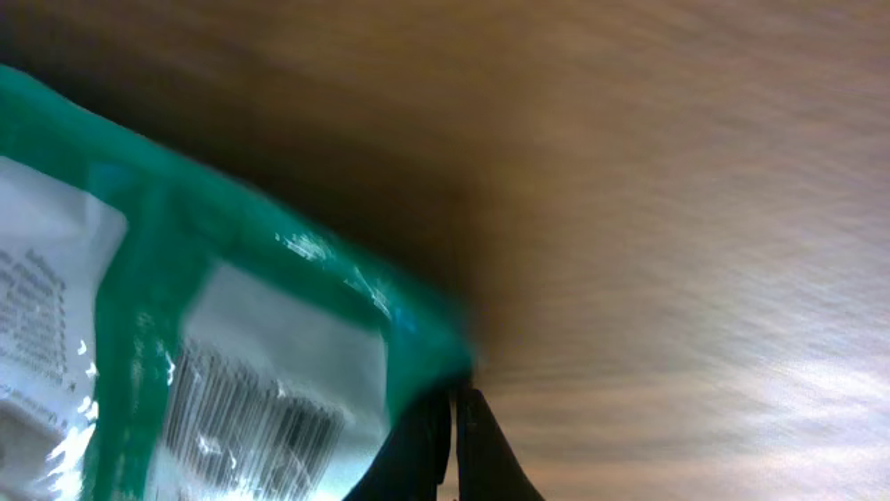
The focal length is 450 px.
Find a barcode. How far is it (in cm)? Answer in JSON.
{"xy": [248, 436], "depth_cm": 10.5}
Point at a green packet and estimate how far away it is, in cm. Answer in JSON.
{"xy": [224, 350], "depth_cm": 9.9}
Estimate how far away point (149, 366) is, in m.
0.104
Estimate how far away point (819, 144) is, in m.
0.073
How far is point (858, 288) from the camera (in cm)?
7.7
